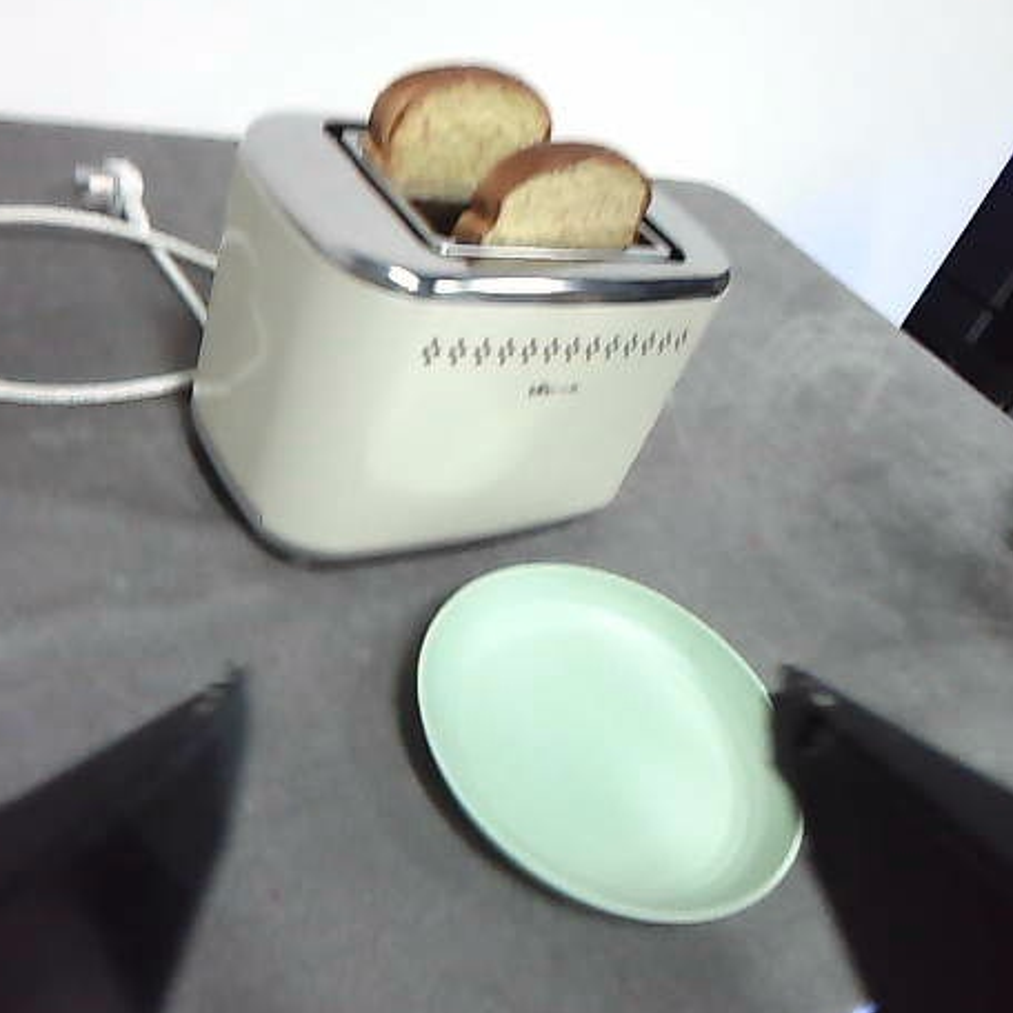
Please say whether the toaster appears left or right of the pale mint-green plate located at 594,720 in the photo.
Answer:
Left
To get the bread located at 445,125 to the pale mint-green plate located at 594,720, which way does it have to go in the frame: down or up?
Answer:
Down
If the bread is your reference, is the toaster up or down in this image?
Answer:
Down
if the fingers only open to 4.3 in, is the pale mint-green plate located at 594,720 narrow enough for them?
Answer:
No
